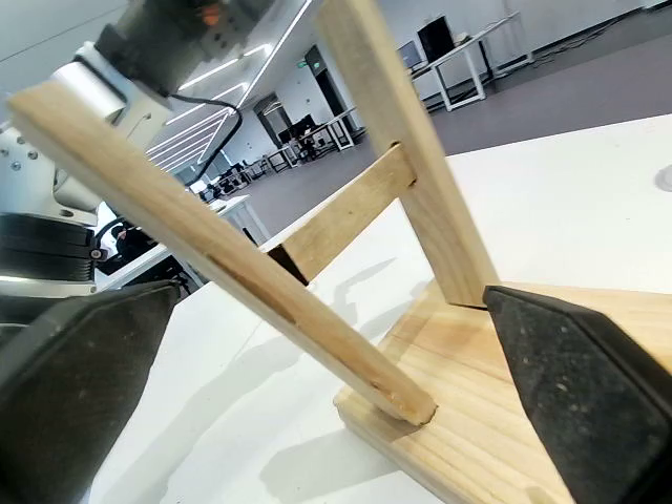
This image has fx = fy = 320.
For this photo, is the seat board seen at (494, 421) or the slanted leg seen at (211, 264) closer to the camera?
slanted leg
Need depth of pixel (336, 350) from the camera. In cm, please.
13.6
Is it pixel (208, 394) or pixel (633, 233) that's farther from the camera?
pixel (208, 394)
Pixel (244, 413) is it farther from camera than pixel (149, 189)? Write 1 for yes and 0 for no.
1
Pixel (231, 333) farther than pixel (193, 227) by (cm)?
32.1
